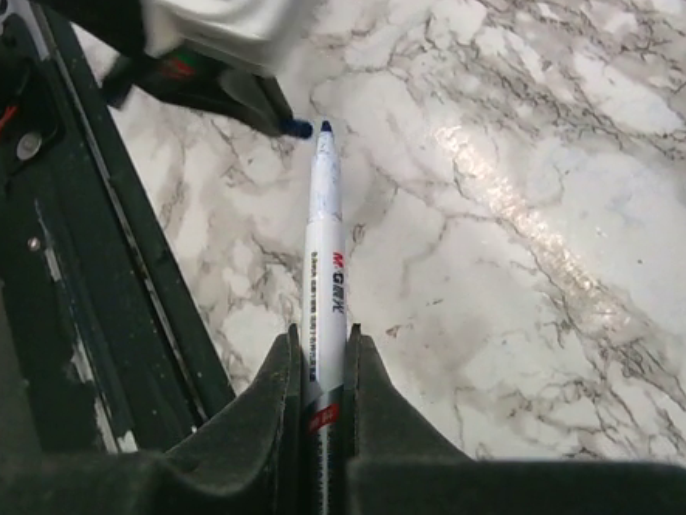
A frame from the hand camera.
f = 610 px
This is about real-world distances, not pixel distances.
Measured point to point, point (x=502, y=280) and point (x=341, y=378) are 237 mm apart.
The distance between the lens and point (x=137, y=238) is 475 mm.
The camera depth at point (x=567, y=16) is 366 mm.
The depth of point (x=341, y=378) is 113 mm.
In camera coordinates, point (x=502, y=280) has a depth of 333 mm.
